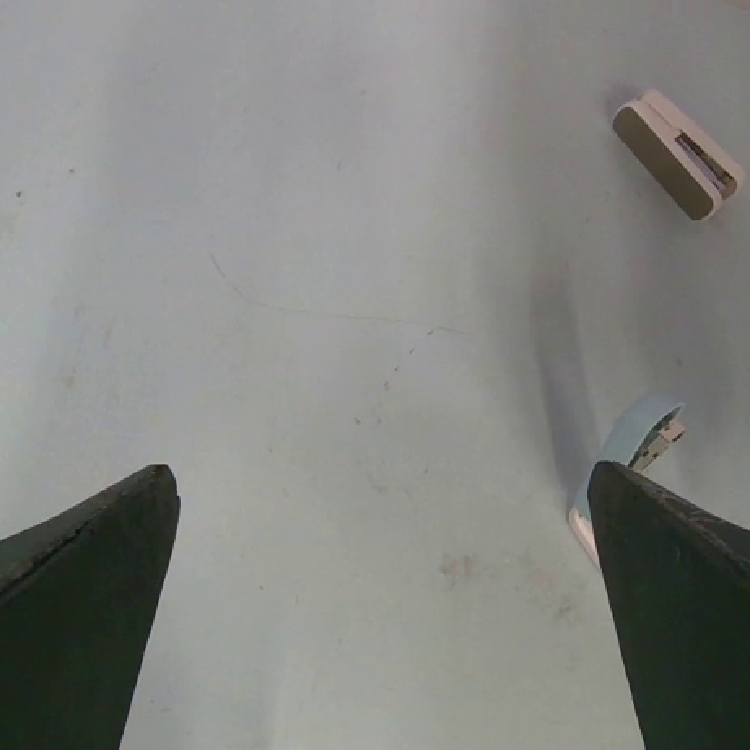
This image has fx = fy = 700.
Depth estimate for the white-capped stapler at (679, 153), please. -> 50.3 centimeters.
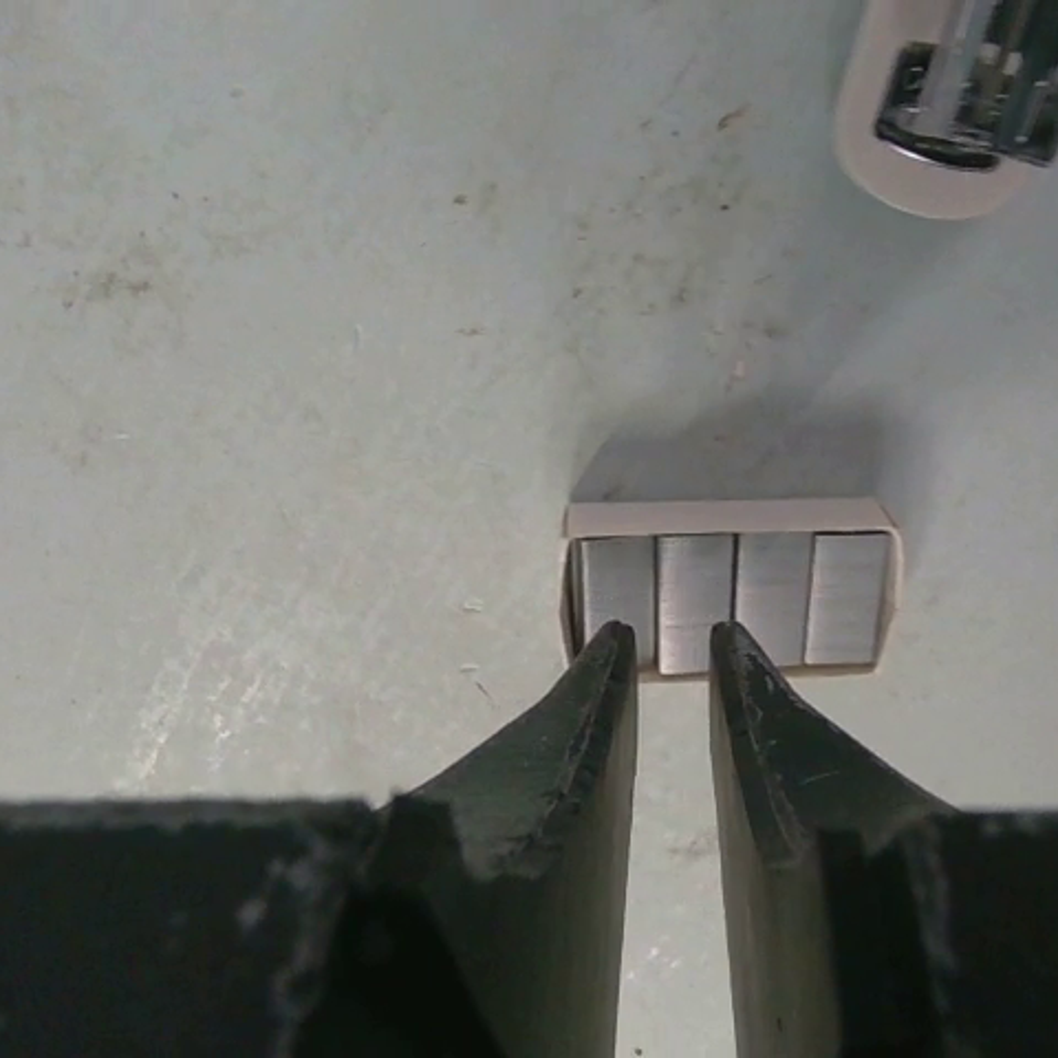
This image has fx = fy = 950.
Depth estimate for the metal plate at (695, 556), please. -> 16.0 centimeters.
